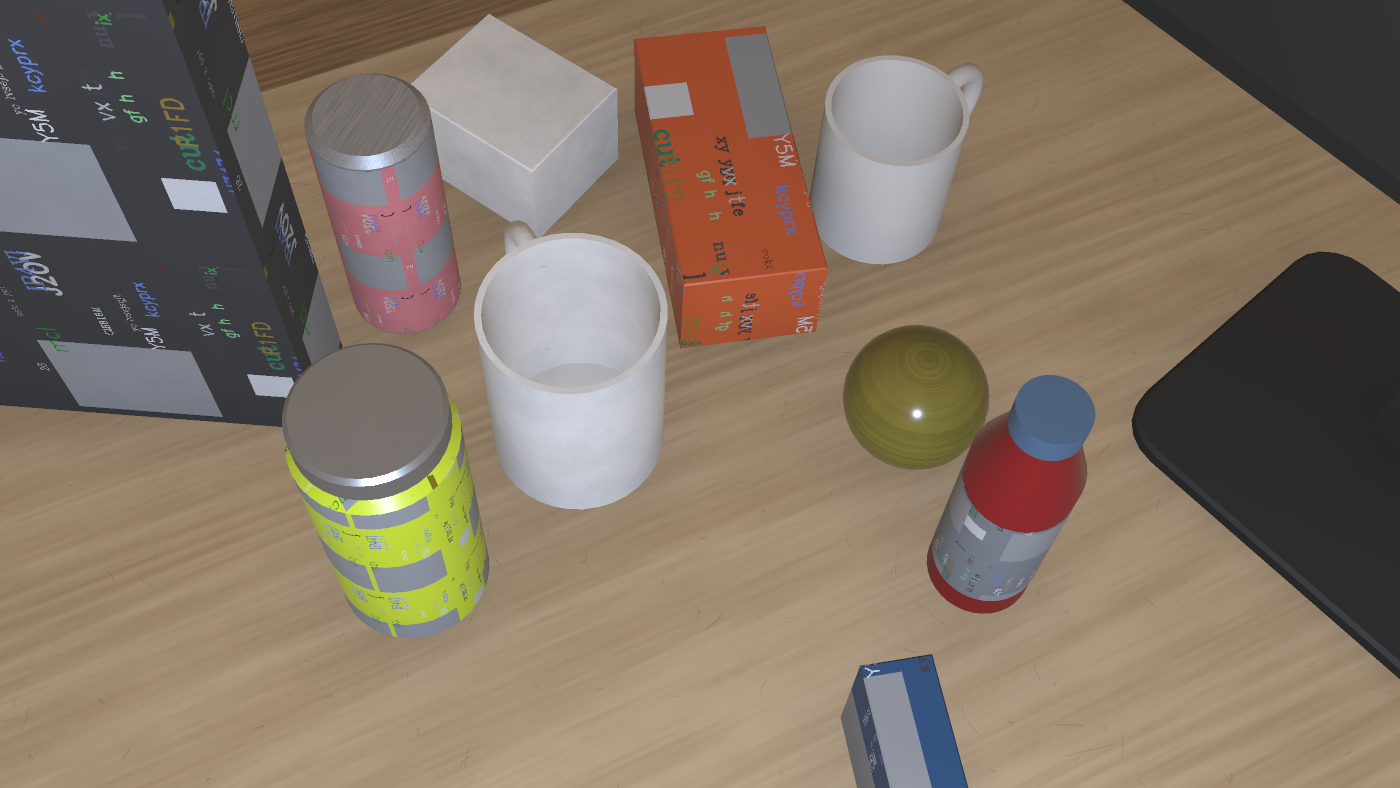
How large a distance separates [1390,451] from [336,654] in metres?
0.497

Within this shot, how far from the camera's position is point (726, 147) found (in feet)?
2.369

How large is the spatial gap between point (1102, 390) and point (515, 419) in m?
0.293

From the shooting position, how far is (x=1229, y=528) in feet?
2.250

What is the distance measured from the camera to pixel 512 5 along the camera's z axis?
1.838 m

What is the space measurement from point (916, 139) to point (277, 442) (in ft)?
1.160

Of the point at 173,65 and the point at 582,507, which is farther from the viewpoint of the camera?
the point at 582,507

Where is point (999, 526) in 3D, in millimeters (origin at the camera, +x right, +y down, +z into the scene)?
(120, 53, 590)

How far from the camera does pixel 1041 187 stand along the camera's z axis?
78.8cm

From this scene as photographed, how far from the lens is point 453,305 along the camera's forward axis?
0.728 metres

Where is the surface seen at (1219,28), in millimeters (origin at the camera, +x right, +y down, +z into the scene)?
(220, -155, 626)

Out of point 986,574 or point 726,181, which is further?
point 726,181

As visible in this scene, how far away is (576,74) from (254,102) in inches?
8.62

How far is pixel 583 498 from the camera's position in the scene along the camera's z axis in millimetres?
672

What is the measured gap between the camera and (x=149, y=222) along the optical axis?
1.841 ft

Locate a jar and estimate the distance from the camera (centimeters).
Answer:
(388, 487), 52.6 centimeters

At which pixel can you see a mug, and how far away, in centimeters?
[573, 340], 69.9 centimeters

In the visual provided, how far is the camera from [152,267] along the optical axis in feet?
1.927
